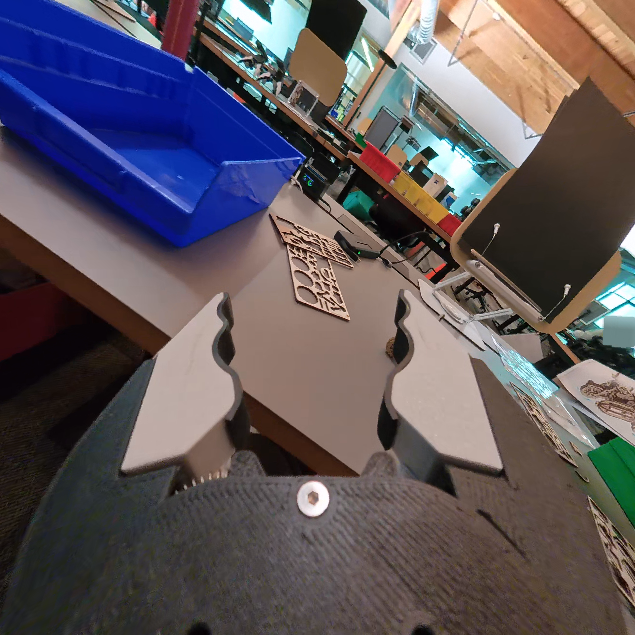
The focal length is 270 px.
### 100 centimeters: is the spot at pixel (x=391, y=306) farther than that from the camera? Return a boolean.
false

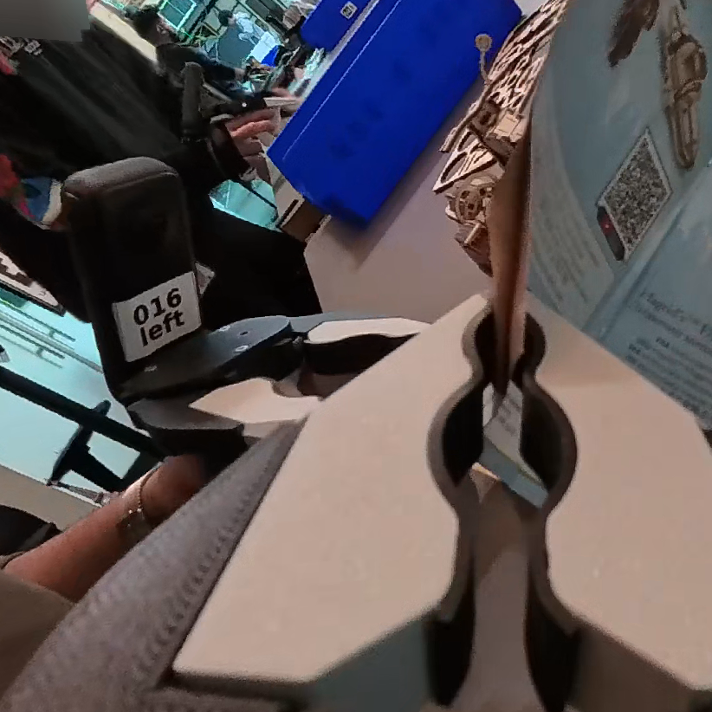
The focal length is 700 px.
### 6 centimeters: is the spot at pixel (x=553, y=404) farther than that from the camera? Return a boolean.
true

